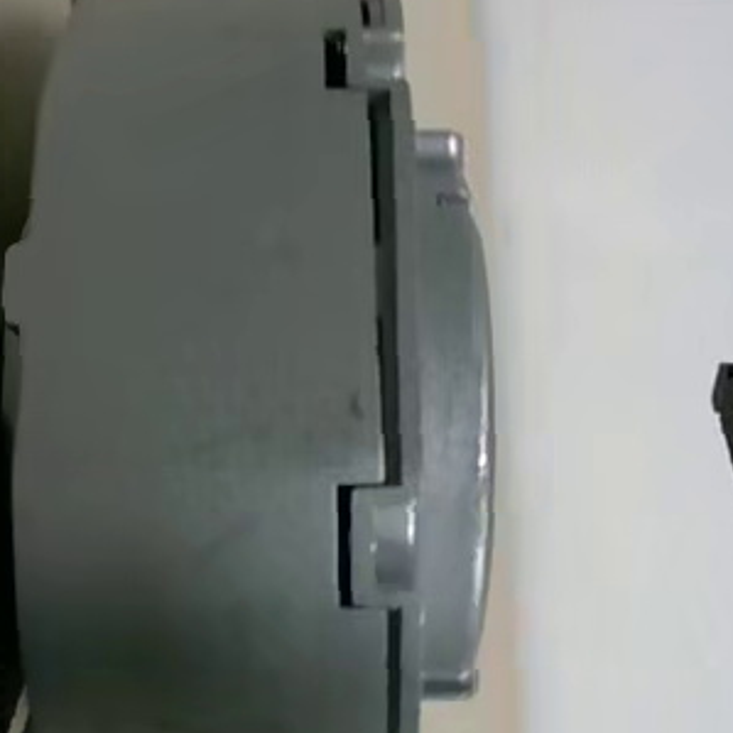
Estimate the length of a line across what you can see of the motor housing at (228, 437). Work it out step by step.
Physical span ≈ 3.8 cm
Opposite edges: (13, 437), (493, 437)
Apparent span = 493 - 13 = 480 px
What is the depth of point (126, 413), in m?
0.068
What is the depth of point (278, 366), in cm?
6.9
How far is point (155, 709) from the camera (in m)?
0.071
